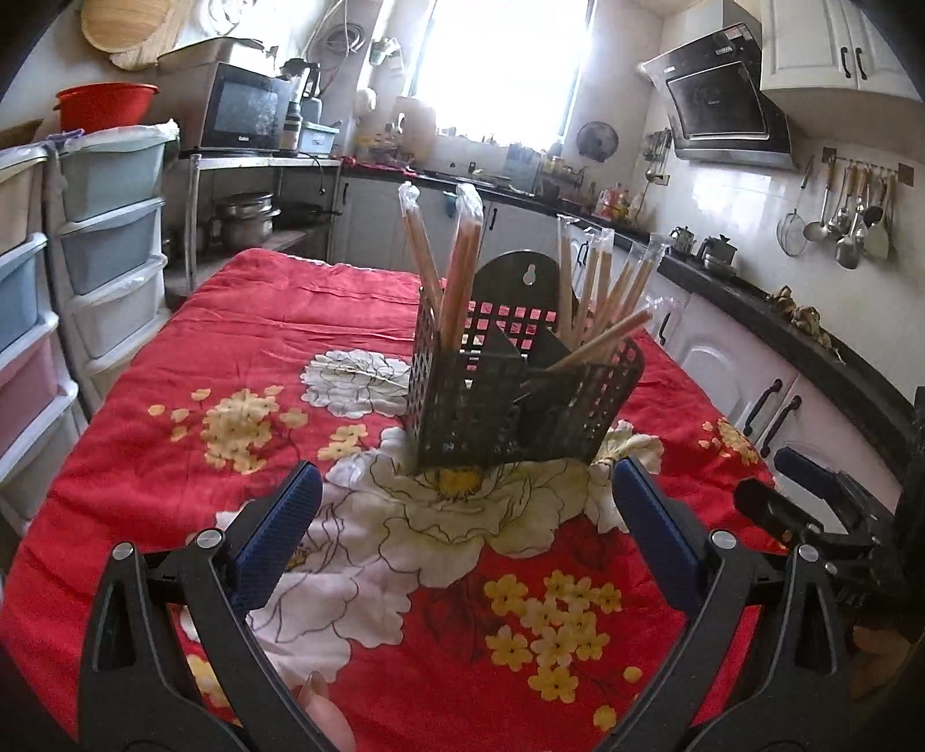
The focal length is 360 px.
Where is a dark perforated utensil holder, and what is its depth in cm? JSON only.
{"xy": [483, 405], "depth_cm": 24.2}
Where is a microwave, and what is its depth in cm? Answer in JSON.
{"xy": [223, 108], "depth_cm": 59.0}
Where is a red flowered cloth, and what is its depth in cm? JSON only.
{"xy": [518, 627], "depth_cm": 16.6}
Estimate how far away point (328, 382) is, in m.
0.316
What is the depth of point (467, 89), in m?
1.878
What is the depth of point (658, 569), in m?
0.072
